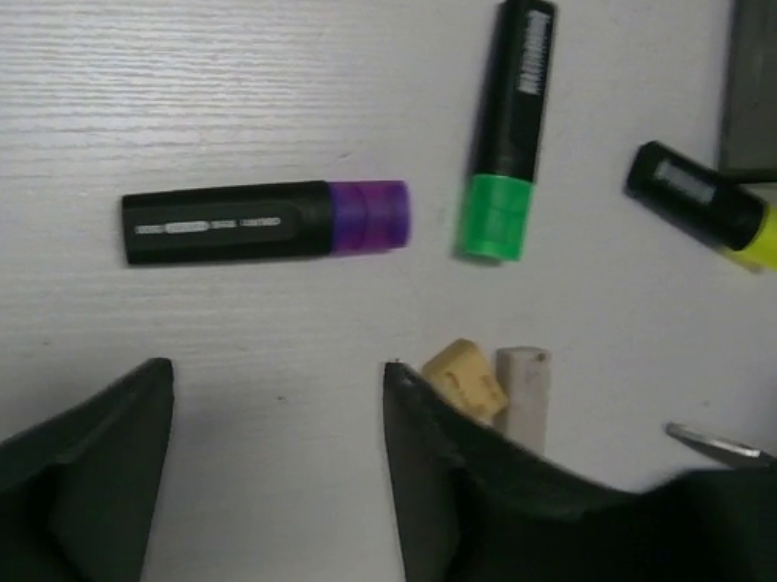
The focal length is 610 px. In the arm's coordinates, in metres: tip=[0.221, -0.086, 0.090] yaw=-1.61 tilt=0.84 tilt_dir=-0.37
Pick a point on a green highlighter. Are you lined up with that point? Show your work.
Green highlighter: at (502, 184)
Spot straight below the gripper: (210, 328)
Gap right in the picture ≈ 0.113 m
Gap up in the picture ≈ 0.054 m
Picture right, in the arm's axes = (cos(yaw), sin(yaw)) = (cos(-1.61), sin(-1.61)) = (-0.039, -0.999)
Picture up, in the arm's axes = (-sin(yaw), cos(yaw)) = (0.999, -0.039)
Move = gap right * picture right + gap up * picture up = 0.113 * (-0.039, -0.999) + 0.054 * (0.999, -0.039) = (0.050, -0.115) m
New position = tip + move = (0.221, -0.086) + (0.050, -0.115) = (0.271, -0.201) m
Distance to move = sqrt(0.050^2 + (-0.115)^2) = 0.125 m
Lined up (within 0.02 m)? 0.125 >= 0.02, so no
